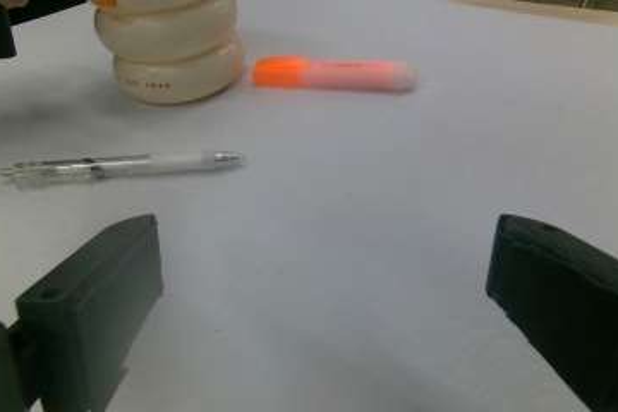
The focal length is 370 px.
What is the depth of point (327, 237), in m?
0.176
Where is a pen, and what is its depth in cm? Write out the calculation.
Location: (31, 175)
Endpoints: (6, 178), (238, 152)
Size in the image = √((238 − 6)² + (178 − 152)²) = 233 px
Physical size ≈ 14.3 cm
Distance = focal length × physical size / size in the image = 370 × 14.3 / 233 = 22.7 cm
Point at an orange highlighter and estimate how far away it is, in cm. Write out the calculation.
Location: (280, 71)
Endpoints: (253, 70), (414, 76)
Size in the image = √((414 − 253)² + (76 − 70)²) = 161 px
Physical size ≈ 11.8 cm
Distance = focal length × physical size / size in the image = 370 × 11.8 / 161 = 27.1 cm
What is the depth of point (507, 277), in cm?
8.8
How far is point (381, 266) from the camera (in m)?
0.161
